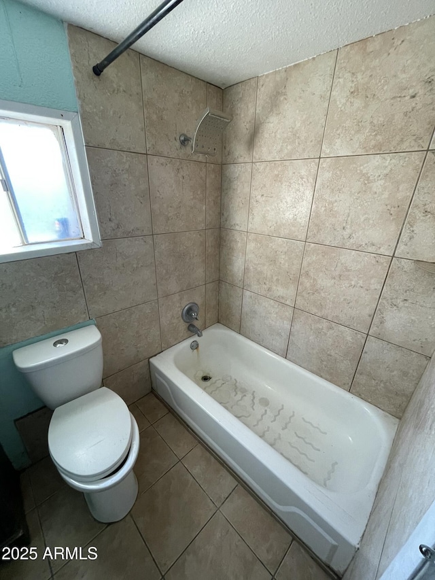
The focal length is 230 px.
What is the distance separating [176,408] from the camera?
1613mm

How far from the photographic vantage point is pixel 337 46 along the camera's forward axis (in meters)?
1.05

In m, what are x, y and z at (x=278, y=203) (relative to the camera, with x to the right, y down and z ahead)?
(0.37, -0.53, 1.44)

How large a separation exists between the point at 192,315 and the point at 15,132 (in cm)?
139

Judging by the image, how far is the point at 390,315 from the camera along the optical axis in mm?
1173

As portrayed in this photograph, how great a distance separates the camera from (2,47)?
83 centimetres

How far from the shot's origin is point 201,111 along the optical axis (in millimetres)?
1444

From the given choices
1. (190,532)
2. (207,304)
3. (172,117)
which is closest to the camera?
(190,532)

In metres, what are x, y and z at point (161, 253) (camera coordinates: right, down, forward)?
(-0.36, -0.24, 1.51)

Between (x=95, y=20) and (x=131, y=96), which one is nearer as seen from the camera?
(x=95, y=20)

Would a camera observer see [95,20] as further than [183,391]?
No

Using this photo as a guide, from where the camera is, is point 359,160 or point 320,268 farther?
point 320,268

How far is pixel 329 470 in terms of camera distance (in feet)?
4.18

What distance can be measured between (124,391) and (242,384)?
88cm

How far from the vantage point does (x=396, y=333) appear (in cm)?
117

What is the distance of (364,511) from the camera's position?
0.93m

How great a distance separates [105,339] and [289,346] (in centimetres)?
122

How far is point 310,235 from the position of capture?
1.35 meters

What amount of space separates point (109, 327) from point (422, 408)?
1.49 m

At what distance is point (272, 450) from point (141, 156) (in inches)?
64.5

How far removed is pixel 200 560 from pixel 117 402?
0.76m

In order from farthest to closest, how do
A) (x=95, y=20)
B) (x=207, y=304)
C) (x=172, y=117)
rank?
1. (x=207, y=304)
2. (x=172, y=117)
3. (x=95, y=20)

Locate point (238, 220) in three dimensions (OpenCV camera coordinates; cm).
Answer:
(15, -50, 168)
